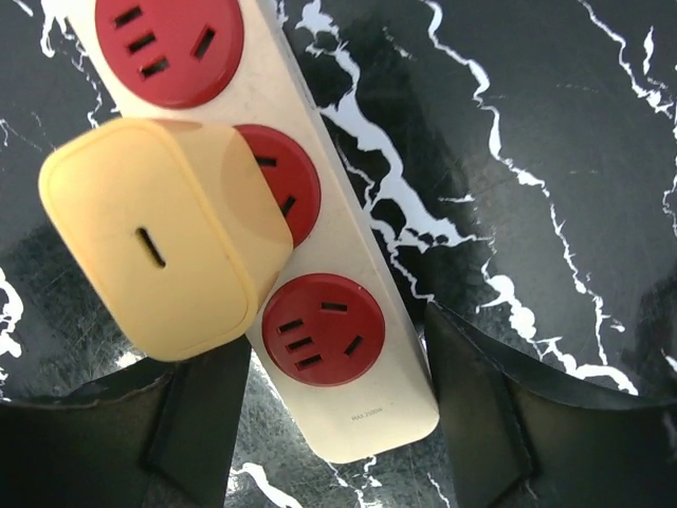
Question: Quick one: the socket at (354, 365) nearer the lens than the yellow plug at (159, 238)? True or false?
Answer: false

Question: The point at (373, 26): less than 18 centimetres from camera? True or false?
Answer: true

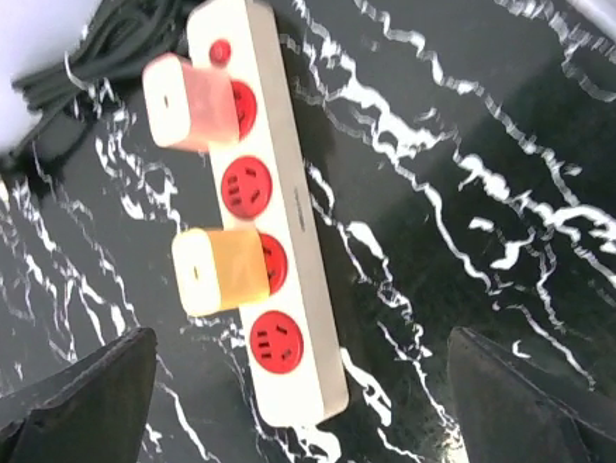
Question: Quick one: the point at (111, 138) nearer the lens than the point at (487, 327)? True or false?
Answer: false

Question: The point at (293, 455): less than 80 centimetres from camera? True or false?
Answer: true

